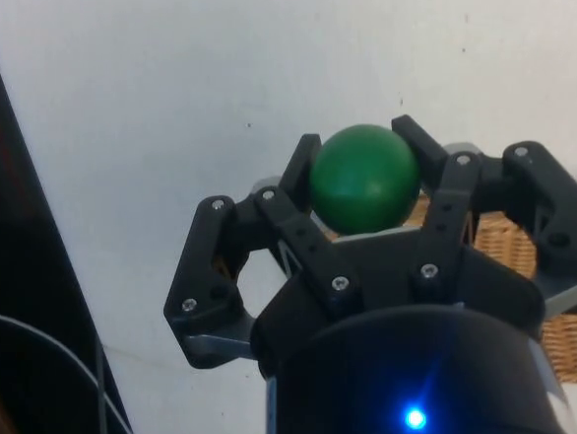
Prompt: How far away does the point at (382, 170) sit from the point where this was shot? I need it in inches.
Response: 7.4

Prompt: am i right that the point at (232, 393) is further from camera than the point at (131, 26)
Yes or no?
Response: Yes.

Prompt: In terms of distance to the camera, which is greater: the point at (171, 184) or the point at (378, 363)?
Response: point at (171, 184)

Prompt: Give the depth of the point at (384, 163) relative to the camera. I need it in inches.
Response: 7.4

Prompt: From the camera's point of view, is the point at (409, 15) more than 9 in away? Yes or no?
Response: Yes.

